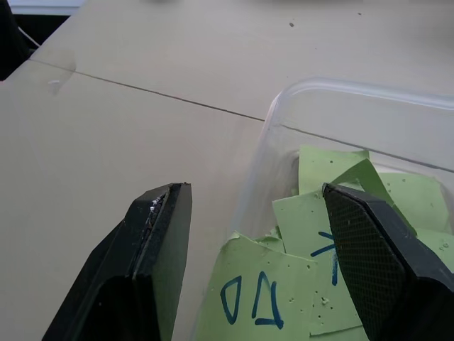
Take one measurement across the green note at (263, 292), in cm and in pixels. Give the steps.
Actual span ≈ 5.2 cm
Opposite edges: (208, 286), (311, 298)
Span in pixels = √((311 - 208)² + (298 - 286)²) = 104 px
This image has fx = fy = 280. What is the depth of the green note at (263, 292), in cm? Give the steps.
Depth = focal length · actual span / span in pixels = 280 · 5.2 / 104 = 14.0 cm
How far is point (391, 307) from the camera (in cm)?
6.2
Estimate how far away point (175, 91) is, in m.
0.257
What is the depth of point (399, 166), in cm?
19.9
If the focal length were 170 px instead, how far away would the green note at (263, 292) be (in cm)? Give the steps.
Depth = focal length · actual span / span in pixels = 170 · 5.2 / 104 = 8.5 cm
